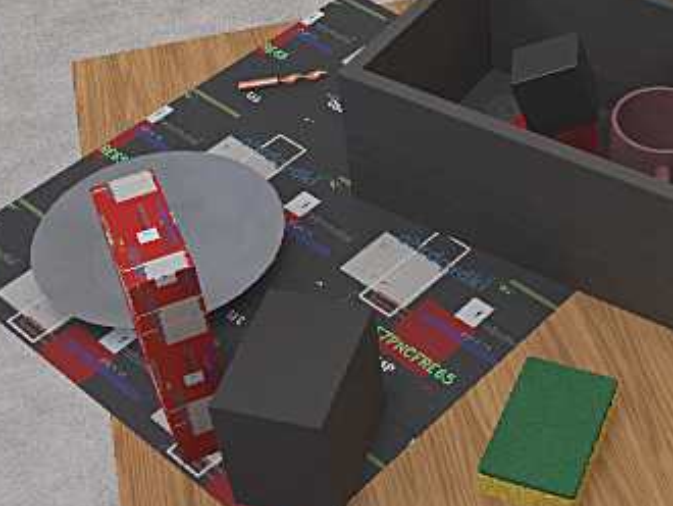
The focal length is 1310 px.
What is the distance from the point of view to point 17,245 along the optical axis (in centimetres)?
101.2

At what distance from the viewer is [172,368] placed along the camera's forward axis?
0.79 m

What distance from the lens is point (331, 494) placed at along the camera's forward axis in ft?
2.56

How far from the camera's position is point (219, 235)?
3.252 ft

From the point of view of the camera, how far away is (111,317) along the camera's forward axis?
925 mm

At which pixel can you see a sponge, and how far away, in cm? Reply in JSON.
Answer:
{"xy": [547, 437], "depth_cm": 80.0}

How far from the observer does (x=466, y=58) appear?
1055mm

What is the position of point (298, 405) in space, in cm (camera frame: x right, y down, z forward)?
(-2.1, 8.6, 74.9)

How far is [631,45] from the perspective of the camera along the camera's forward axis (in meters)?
0.99

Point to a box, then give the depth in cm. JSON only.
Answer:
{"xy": [300, 405], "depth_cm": 74.9}

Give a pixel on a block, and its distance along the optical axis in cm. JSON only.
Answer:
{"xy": [553, 84], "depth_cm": 89.0}

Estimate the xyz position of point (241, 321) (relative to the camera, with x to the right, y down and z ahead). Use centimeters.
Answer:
(-6.6, 4.8, 93.3)

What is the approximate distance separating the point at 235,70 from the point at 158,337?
1.396 ft

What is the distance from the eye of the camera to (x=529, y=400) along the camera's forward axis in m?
0.82
